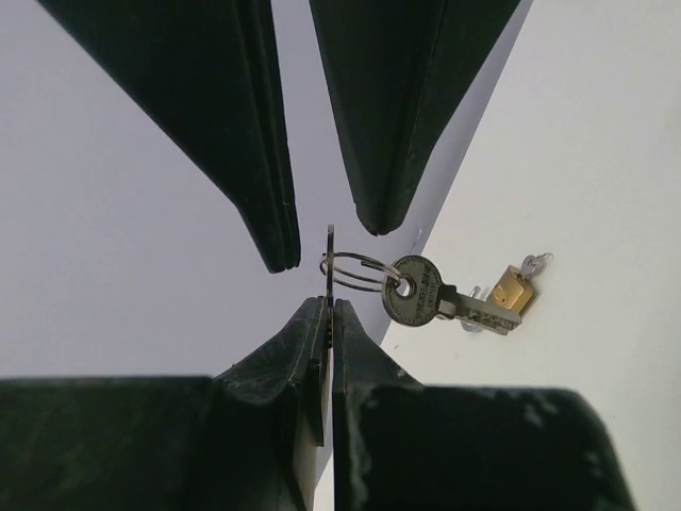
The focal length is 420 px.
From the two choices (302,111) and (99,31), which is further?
(302,111)

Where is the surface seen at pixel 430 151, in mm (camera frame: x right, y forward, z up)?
(19, 93, 24)

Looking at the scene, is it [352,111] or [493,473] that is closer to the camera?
[493,473]

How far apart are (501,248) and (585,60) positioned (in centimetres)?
20.3

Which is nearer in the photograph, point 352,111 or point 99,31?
point 99,31

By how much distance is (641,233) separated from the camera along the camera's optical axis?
10.31 inches

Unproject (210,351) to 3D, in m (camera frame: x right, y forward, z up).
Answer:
(-0.224, 0.689, -0.153)

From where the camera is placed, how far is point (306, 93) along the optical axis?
654 millimetres

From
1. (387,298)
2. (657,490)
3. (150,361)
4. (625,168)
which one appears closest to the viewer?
(387,298)

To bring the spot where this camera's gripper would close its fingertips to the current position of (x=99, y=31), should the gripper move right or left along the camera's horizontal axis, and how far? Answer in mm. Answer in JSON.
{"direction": "left", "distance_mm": 25}

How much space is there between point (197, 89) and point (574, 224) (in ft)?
1.10

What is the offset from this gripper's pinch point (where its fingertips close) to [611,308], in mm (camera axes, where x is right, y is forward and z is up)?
(174, 113, -15)

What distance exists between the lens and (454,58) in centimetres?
7.5

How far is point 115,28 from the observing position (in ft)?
0.16

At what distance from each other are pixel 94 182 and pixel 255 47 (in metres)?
0.67

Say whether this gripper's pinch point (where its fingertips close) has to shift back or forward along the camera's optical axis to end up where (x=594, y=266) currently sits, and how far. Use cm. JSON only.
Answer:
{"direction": "forward", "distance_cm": 14.1}

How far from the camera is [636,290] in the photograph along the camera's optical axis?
249 mm

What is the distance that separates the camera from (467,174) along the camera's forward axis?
0.60 m

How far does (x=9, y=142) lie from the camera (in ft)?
1.91

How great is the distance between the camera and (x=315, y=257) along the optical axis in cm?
69.2

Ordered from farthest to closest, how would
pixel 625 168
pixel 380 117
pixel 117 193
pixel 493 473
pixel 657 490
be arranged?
pixel 117 193
pixel 625 168
pixel 657 490
pixel 380 117
pixel 493 473

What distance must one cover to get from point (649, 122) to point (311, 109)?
0.48 metres

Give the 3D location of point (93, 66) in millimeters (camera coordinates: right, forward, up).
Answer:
(-364, 594, 279)

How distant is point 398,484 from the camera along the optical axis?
2.9cm

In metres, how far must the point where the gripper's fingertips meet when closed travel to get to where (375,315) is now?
0.57

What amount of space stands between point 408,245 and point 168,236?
1.275ft

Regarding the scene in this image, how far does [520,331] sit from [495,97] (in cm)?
41.2
